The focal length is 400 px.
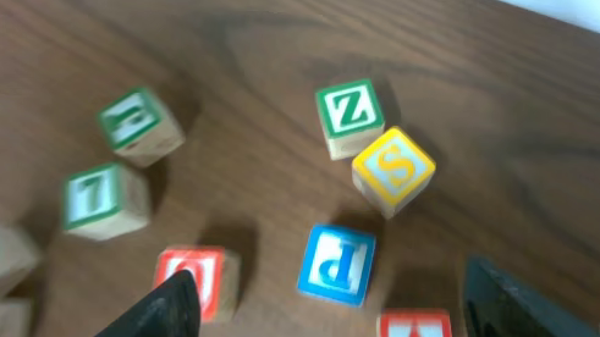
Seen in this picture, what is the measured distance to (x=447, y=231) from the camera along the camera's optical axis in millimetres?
205

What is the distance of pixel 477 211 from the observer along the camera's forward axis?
20.6 centimetres

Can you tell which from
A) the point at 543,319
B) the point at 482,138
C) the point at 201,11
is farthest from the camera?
the point at 201,11

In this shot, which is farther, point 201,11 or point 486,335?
point 201,11

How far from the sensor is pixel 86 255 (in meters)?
0.230

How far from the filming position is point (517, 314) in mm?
69

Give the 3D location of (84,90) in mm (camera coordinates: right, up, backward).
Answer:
(-144, 52, -270)

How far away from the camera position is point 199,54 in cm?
26.7

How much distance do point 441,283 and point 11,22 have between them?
1.146 feet

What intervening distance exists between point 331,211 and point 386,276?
44 mm

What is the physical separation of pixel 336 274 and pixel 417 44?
154 mm

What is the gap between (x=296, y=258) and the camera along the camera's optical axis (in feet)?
0.697

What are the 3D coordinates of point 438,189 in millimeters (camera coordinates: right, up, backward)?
(75, -12, -213)

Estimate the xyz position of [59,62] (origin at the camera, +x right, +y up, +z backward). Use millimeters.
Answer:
(-169, 74, -282)

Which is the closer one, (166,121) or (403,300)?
(403,300)

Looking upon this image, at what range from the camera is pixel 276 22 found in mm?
267

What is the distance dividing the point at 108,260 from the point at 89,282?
0.047ft

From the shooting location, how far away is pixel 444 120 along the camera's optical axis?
226mm

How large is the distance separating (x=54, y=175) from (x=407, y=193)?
213mm

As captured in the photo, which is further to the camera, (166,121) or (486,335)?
(166,121)

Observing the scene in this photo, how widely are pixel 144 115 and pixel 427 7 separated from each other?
0.188m

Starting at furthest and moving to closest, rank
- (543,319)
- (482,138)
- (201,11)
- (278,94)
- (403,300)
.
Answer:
(201,11), (278,94), (482,138), (403,300), (543,319)

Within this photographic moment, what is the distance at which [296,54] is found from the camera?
25.6 centimetres
